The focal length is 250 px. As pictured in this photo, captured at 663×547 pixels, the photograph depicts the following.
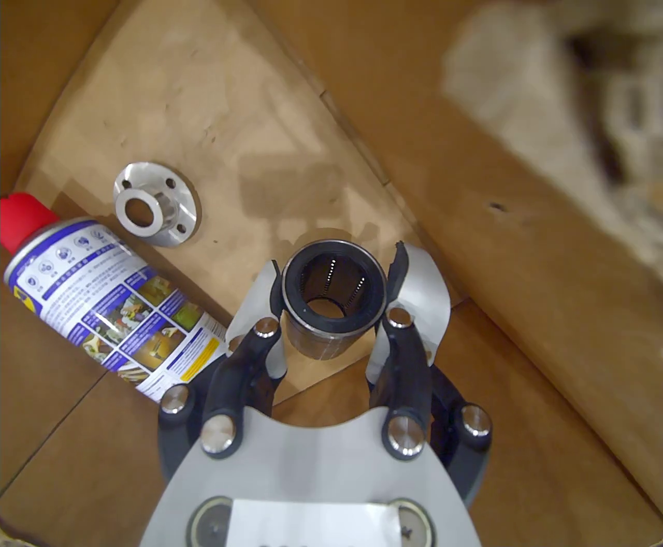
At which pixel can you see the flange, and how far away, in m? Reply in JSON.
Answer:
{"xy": [156, 204], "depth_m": 0.146}

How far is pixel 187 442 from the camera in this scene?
2.55 inches

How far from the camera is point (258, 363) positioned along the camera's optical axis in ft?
0.26

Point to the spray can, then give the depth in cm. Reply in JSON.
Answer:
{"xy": [104, 295], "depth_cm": 13.7}

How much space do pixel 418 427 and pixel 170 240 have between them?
0.593ft

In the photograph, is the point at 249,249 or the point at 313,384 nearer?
the point at 249,249

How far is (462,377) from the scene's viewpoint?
146 millimetres

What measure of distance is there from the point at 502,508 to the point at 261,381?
0.11m

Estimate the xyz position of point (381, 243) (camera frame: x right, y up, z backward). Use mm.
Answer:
(41, 14, -170)

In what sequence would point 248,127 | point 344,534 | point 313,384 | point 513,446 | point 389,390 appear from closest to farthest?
point 344,534
point 389,390
point 513,446
point 248,127
point 313,384

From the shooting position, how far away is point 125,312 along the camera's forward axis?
0.462 ft

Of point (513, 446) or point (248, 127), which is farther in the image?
point (248, 127)

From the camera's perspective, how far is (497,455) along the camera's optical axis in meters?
0.11

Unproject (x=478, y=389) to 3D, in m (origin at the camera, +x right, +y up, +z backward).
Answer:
(0.089, -0.071, -0.134)

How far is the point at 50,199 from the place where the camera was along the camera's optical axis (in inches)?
6.55

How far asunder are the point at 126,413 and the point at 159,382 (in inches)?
1.70

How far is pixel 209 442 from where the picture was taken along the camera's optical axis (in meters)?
0.06

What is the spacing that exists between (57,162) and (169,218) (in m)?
0.09

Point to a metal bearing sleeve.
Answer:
(334, 297)

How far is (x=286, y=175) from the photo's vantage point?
15.4 cm
